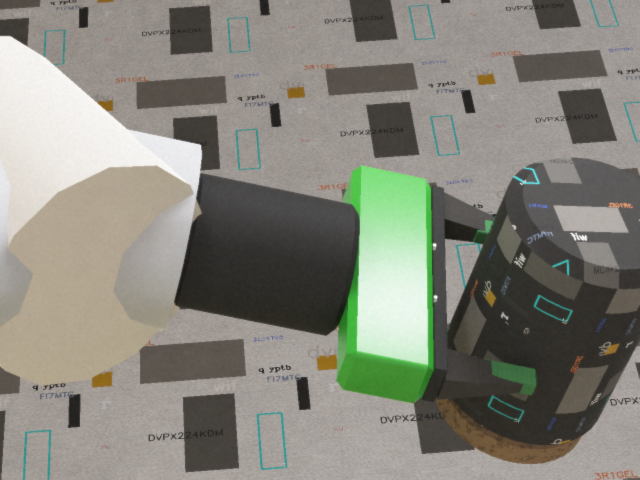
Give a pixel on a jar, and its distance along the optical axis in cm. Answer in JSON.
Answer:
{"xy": [551, 307], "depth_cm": 83.0}

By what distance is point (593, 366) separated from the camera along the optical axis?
2.800ft

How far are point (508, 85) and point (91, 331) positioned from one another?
1847mm

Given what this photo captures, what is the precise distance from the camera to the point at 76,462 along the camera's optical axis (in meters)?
2.130

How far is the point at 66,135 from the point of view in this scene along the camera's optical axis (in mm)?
801

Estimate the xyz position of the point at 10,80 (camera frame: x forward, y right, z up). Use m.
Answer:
(0.831, -0.133, 0.069)

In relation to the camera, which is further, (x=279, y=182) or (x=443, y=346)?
(x=279, y=182)

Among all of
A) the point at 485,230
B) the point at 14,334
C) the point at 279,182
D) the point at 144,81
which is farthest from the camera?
the point at 144,81

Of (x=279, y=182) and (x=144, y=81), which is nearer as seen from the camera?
(x=279, y=182)

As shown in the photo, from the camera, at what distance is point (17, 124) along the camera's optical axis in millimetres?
808

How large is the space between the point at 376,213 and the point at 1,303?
0.193 m

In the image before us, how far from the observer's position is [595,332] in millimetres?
836

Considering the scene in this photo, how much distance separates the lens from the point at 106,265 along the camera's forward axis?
81.4cm

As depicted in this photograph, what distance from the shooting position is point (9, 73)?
83.6 cm

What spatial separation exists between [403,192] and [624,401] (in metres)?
1.326

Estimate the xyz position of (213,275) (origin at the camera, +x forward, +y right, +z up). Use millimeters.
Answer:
(836, -46, -15)

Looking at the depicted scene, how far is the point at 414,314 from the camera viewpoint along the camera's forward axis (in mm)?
845

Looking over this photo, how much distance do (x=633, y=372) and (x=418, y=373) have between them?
4.673 feet
